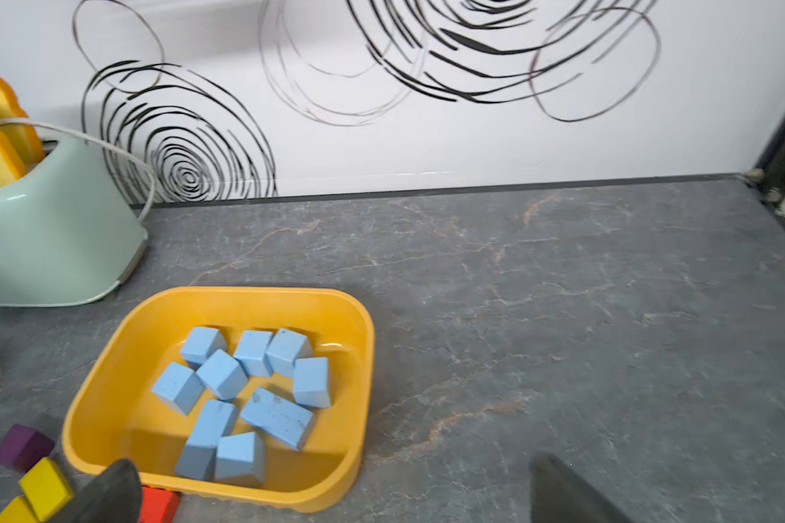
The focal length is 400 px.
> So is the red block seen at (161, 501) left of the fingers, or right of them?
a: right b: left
b: left
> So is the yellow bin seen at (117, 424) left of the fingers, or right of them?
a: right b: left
b: left
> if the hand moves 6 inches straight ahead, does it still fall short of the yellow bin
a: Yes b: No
a: Yes
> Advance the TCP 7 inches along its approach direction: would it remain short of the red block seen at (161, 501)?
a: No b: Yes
a: No
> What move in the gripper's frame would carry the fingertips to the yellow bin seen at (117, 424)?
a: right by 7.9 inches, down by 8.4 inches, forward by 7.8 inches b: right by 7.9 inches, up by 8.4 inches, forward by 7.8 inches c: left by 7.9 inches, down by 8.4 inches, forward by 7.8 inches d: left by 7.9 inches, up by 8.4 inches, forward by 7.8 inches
c: left by 7.9 inches, down by 8.4 inches, forward by 7.8 inches
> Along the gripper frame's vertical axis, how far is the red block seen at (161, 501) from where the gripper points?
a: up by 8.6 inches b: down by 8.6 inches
b: down by 8.6 inches
